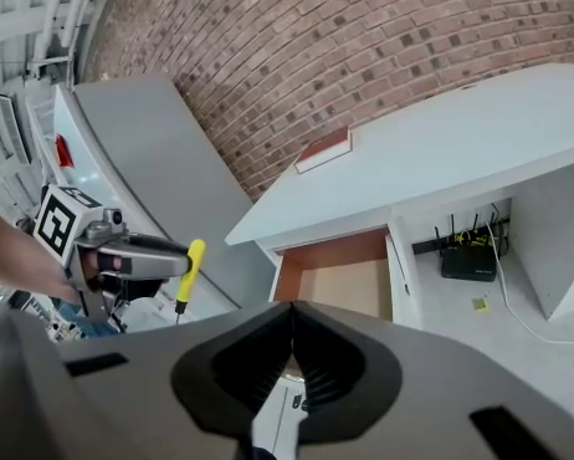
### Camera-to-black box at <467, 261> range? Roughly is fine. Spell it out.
sixty-seven centimetres

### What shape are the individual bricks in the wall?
The bricks are rectangular.

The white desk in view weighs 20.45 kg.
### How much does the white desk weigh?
20.45 kg

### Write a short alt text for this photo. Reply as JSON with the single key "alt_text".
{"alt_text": "Wide-angle view from a gripper camera of a white desk with an open drawer, against a brick wall, with a hand-held device at the left."}

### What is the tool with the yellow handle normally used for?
It is normally used for turning screws to tighten or loosen them.

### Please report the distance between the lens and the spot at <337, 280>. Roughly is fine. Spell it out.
forty-nine centimetres

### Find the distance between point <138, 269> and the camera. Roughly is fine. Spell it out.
eighteen centimetres

